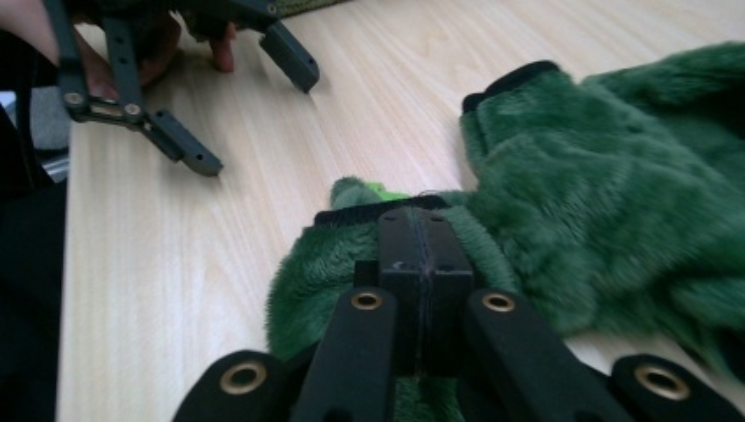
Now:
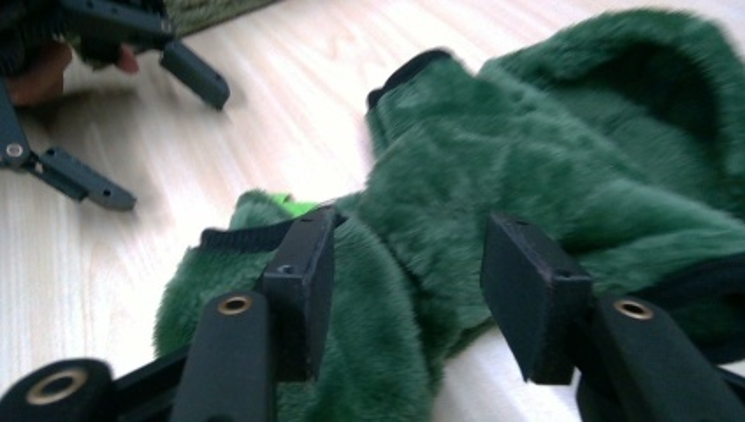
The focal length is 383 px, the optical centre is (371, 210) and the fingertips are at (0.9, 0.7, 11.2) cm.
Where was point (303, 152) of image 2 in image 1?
[392, 142]
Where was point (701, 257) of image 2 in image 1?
out of view
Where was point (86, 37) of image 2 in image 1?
[201, 13]
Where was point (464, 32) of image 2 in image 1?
[561, 44]
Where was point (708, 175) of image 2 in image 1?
out of view
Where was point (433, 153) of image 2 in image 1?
[547, 159]
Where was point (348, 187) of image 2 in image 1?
[438, 181]
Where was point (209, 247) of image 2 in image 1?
[319, 225]
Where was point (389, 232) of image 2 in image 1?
[499, 227]
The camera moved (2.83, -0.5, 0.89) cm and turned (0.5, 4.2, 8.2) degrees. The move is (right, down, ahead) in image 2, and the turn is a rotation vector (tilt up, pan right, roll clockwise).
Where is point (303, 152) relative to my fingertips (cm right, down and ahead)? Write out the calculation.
Same point in image 1: (392, 142)
Lens distortion: small
With the camera's turn undone = (392, 142) rotated by (-0.5, -4.2, -8.2) degrees = (354, 145)
Shift in x = 354 - 303 = 51 px
Pixels from centre = 354 - 371 = -17 px
Depth = (focal length · move right - pixels from centre · move ahead) / shift = (383 · 2.83 - (-17) · 0.89) / 51 = (1083.89 - (-15.13)) / 51 = 1099.02 / 51 = 21.5 cm
Right of the camera = (x - centre x) · depth / focal length = (303 - 371) · 21.5 / 383 = -3.8 cm
Down from the camera = (y - centre y) · depth / focal length = (152 - 210) · 21.5 / 383 = -3.3 cm
From the fingertips = (right, down, depth) - fingertips = (-3.8, -3.3, 21.5) - (0.9, 0.7, 11.2) = (-4.7, -4.0, 10.3) cm
Between the fingers? no
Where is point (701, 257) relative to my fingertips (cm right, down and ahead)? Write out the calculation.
Same point in image 1: out of view, so can't triangulate
Depth by eye ≈ 10.6 cm
Right of the camera = (x - centre x) · depth / focal length = (701 - 371) · 10.6 / 383 = 9.1 cm
Down from the camera = (y - centre y) · depth / focal length = (257 - 210) · 10.6 / 383 = 1.3 cm
From the fingertips = (right, down, depth) - fingertips = (9.1, 1.3, 10.6) - (0.9, 0.7, 11.2) = (8.2, 0.6, -0.6) cm
Between the fingers? no
